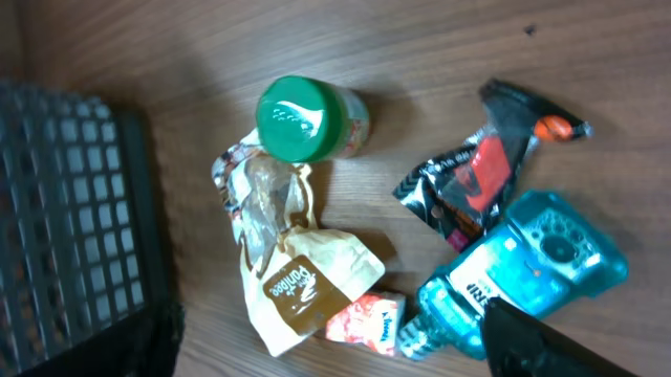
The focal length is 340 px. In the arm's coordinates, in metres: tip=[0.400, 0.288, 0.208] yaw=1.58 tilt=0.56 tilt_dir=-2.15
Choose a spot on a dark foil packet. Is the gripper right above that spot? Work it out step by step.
Dark foil packet: at (455, 190)
Spot straight below the gripper: (451, 203)
Gap right in the picture: about 0.002 m
Gap up in the picture: about 0.011 m
Picture right, in the arm's axes = (cos(yaw), sin(yaw)) = (cos(1.58), sin(1.58)) = (-0.009, 1.000)
Picture up, in the arm's axes = (-sin(yaw), cos(yaw)) = (-1.000, -0.009)
Move = gap right * picture right + gap up * picture up = 0.002 * (-0.009, 1.000) + 0.011 * (-1.000, -0.009) = (-0.011, 0.002) m
Target = tip + move = (0.400, 0.288) + (-0.011, 0.002) = (0.389, 0.290) m
Length of the move = sqrt((-0.011)^2 + 0.002^2) = 0.011 m
Lined up (within 0.02 m)? 0.011 < 0.02, so yes
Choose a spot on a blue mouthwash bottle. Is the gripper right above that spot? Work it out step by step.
Blue mouthwash bottle: at (543, 261)
Spot straight below the gripper: (451, 203)
Gap right in the picture: about 0.064 m
Gap up in the picture: about -0.031 m
Picture right, in the arm's axes = (cos(yaw), sin(yaw)) = (cos(1.58), sin(1.58)) = (-0.009, 1.000)
Picture up, in the arm's axes = (-sin(yaw), cos(yaw)) = (-1.000, -0.009)
Move = gap right * picture right + gap up * picture up = 0.064 * (-0.009, 1.000) + (-0.031) * (-1.000, -0.009) = (0.030, 0.064) m
Target = tip + move = (0.400, 0.288) + (0.030, 0.064) = (0.430, 0.352) m
Length of the move = sqrt(0.030^2 + 0.064^2) = 0.071 m
Lined up (within 0.02 m)? 0.071 >= 0.02, so no
